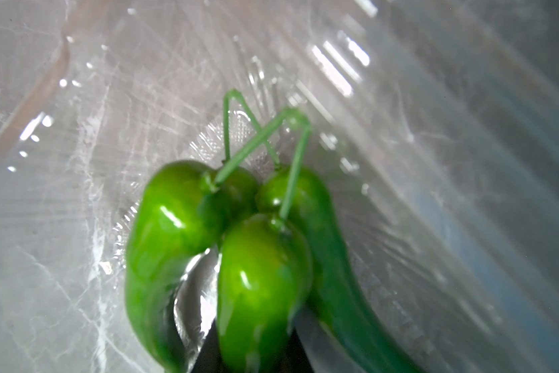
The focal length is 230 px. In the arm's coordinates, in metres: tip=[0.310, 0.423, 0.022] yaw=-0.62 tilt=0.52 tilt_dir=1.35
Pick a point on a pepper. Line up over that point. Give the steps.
Pepper: pixel (184, 218)
Where the gripper would land: (253, 313)
Gap right in the image ≈ -0.015 m
Gap up in the image ≈ 0.041 m
Image right, in the arm's axes = (cos(yaw), sin(yaw)) = (cos(-0.62), sin(-0.62)) = (0.814, -0.581)
Image up, in the arm's axes = (-sin(yaw), cos(yaw)) = (0.581, 0.814)
Move = gap right × image right + gap up × image up = -0.015 × (0.814, -0.581) + 0.041 × (0.581, 0.814) = (0.012, 0.042) m
Target = tip + move = (0.310, 0.423) + (0.012, 0.042) = (0.322, 0.465) m
Distance to move = √(0.012² + 0.042²) = 0.044 m
Lined up before moving (within 0.02 m)? 0.044 ≥ 0.02, so no
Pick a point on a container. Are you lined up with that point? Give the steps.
Container: pixel (443, 153)
Where the gripper would land: (253, 313)
Gap right in the image ≈ 0.071 m
Gap up in the image ≈ 0.062 m
Image right, in the arm's axes = (cos(yaw), sin(yaw)) = (cos(-0.62), sin(-0.62)) = (0.814, -0.581)
Image up, in the arm's axes = (-sin(yaw), cos(yaw)) = (0.581, 0.814)
Move = gap right × image right + gap up × image up = 0.071 × (0.814, -0.581) + 0.062 × (0.581, 0.814) = (0.094, 0.009) m
Target = tip + move = (0.310, 0.423) + (0.094, 0.009) = (0.404, 0.432) m
Distance to move = √(0.094² + 0.009²) = 0.094 m
Lined up (within 0.02 m)? 0.094 ≥ 0.02, so no
